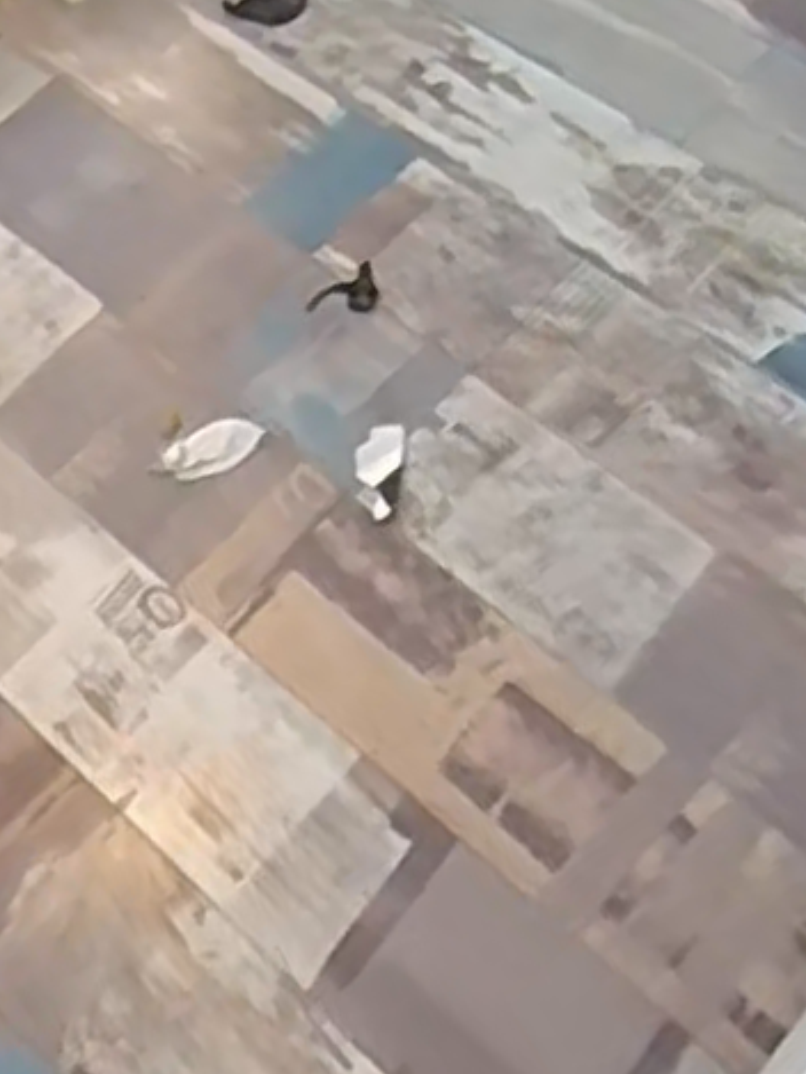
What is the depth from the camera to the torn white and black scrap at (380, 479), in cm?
137.5
